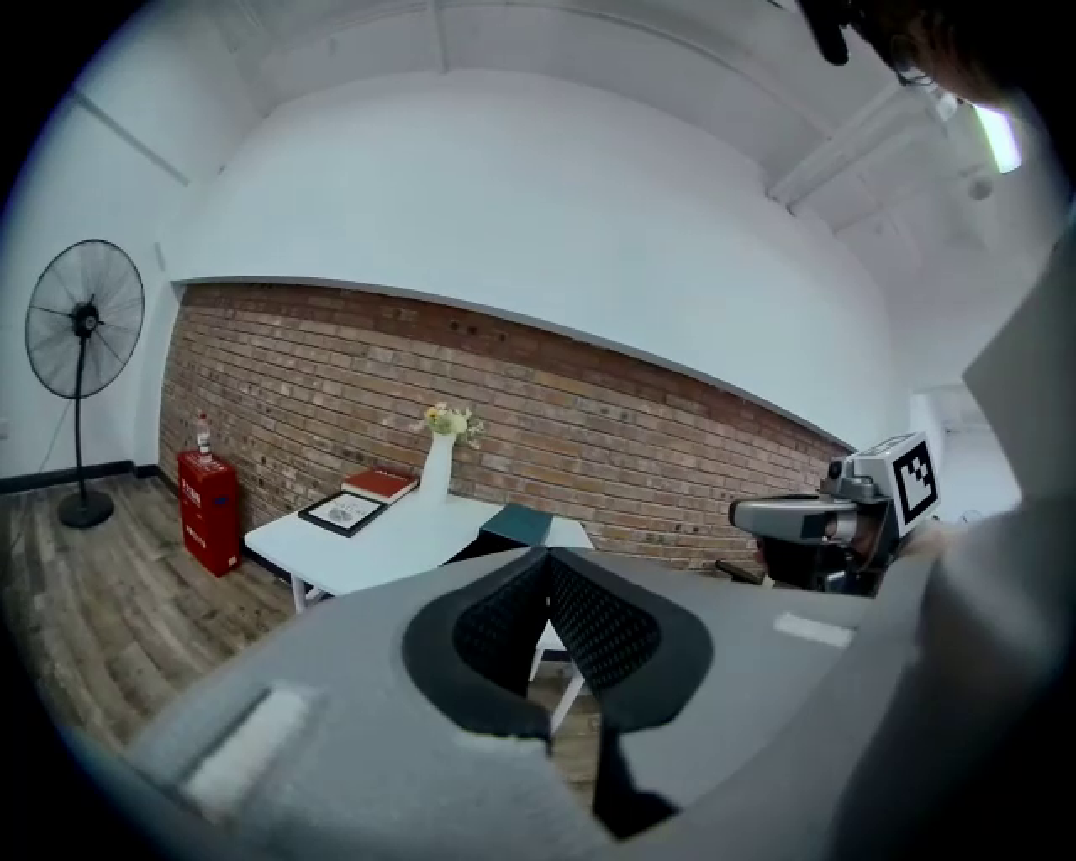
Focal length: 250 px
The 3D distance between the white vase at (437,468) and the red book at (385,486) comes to 7.0 inches.
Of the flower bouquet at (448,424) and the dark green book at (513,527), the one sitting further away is the flower bouquet.
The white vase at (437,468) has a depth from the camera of 31.1 inches.
